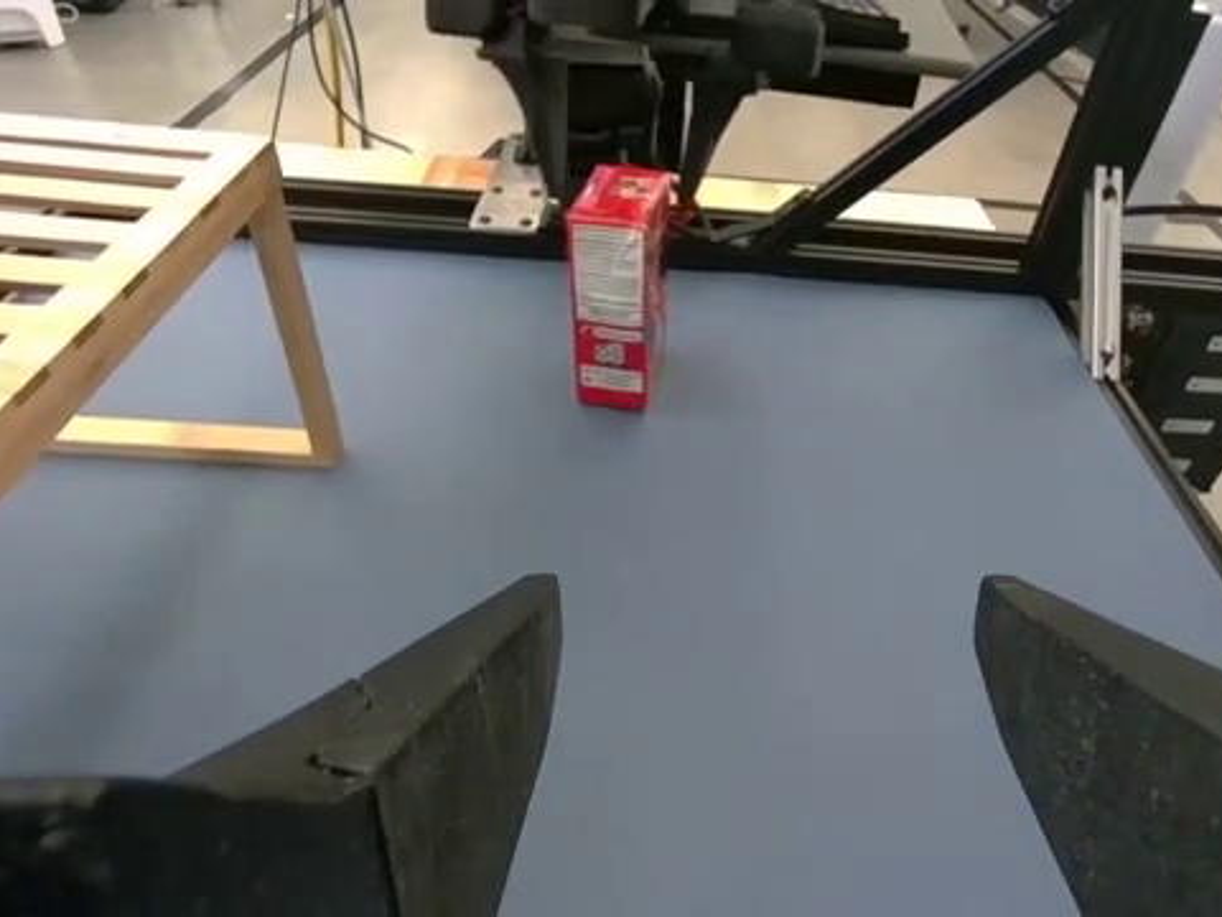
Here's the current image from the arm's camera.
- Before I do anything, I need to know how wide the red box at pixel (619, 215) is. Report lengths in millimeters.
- 49 millimeters
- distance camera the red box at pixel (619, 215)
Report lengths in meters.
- 0.409 meters
